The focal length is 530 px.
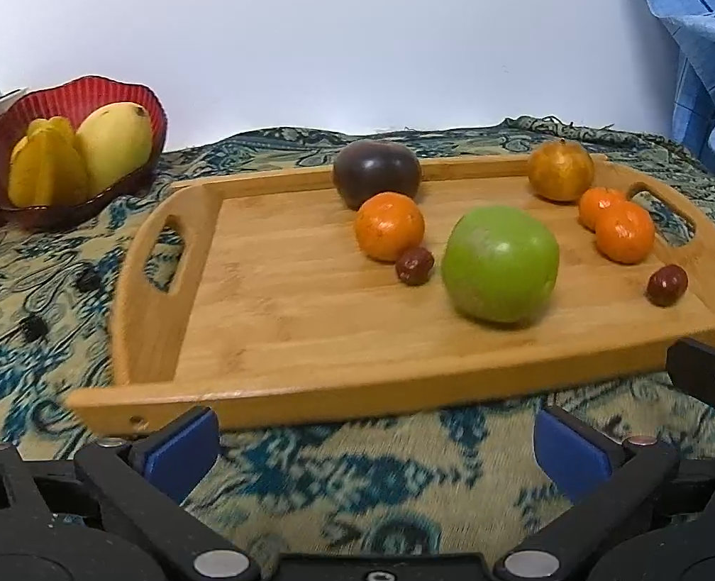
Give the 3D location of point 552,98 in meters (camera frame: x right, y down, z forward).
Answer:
(0.290, -0.289, 0.721)

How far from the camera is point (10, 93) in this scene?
609 millimetres

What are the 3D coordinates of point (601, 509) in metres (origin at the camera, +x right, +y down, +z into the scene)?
(0.037, 0.034, 0.070)

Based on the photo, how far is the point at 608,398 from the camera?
23.0 cm

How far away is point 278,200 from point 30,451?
0.269 metres

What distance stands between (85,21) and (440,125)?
529mm

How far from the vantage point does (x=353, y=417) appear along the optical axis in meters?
0.229

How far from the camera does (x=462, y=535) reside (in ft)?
0.602

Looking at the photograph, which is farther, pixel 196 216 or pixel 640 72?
pixel 640 72

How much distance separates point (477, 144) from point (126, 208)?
0.374 metres

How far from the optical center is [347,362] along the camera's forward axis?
251mm

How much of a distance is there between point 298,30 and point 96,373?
547mm

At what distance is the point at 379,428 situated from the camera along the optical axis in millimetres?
228

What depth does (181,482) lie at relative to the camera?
0.371 feet

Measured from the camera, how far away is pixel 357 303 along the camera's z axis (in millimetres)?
291

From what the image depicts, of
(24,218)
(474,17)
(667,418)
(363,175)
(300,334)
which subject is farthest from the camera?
(474,17)

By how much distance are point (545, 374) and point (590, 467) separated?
0.127 meters

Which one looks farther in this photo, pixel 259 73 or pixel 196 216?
pixel 259 73

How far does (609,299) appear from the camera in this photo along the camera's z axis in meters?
0.280

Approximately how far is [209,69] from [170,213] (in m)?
0.402

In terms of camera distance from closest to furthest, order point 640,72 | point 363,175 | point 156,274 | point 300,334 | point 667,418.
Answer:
point 667,418 < point 300,334 < point 156,274 < point 363,175 < point 640,72

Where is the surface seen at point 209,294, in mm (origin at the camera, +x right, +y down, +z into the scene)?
(-87, 3, 306)

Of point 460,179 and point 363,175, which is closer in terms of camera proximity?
point 363,175
